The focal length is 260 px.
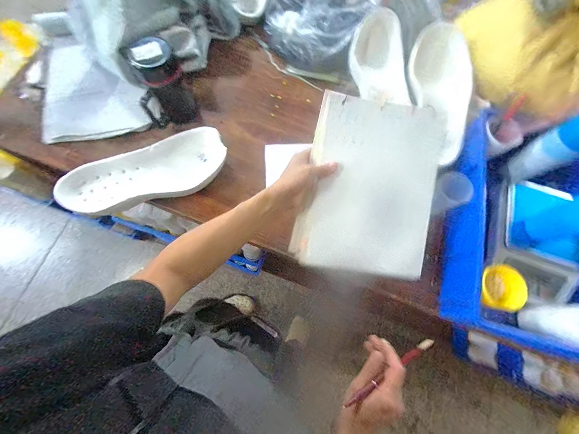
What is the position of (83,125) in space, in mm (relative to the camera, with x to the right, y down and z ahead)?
(-438, -193, 544)

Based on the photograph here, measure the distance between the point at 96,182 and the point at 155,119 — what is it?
164mm

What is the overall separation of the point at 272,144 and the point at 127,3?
15.39 inches

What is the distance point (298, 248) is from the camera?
0.450 m

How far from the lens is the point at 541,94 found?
435 mm

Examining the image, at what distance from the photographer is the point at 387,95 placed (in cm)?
53.7

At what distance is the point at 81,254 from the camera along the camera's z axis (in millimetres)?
1320

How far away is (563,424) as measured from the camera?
113.8 centimetres

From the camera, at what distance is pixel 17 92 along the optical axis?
0.526 meters

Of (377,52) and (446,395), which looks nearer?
(377,52)

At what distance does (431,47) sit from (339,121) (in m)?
0.302

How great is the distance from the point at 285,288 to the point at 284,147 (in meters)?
0.953

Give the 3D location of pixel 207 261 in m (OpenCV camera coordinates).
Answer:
(-0.124, 0.068, 0.386)

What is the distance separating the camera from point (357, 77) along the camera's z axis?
55.5 cm

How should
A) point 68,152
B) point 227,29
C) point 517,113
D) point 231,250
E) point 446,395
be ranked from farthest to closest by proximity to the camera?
point 446,395
point 227,29
point 68,152
point 517,113
point 231,250

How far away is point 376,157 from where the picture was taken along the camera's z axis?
447 millimetres

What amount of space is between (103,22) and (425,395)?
5.797 ft

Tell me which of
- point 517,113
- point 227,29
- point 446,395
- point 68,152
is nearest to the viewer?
point 517,113

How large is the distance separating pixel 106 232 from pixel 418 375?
169.5 cm

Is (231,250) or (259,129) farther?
(259,129)

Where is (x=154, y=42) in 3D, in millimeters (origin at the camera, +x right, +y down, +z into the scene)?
(-231, -299, 438)

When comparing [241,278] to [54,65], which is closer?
[54,65]

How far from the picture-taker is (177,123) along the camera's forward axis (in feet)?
1.838
